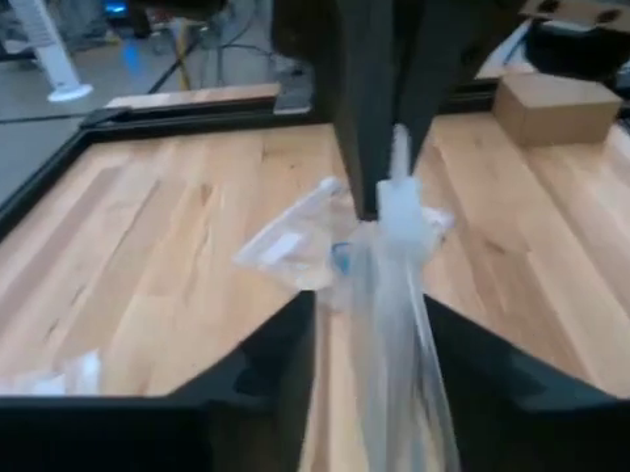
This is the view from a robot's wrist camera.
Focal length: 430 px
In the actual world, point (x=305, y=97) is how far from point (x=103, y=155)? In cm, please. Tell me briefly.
The estimated distance from point (x=103, y=155) to point (x=305, y=97) is 30.1 centimeters.
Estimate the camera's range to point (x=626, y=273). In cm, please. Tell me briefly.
Measured from the camera, point (x=626, y=273) is 33.6 centimeters away.
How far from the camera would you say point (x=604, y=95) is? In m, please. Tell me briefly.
The distance from the camera to point (x=604, y=95) is 0.480 meters.
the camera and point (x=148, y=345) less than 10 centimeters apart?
No.
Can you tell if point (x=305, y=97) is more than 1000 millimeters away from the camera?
No.
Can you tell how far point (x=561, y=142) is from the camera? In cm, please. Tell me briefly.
From where the picture was taken, point (x=561, y=142) is about 49.7 centimeters away.
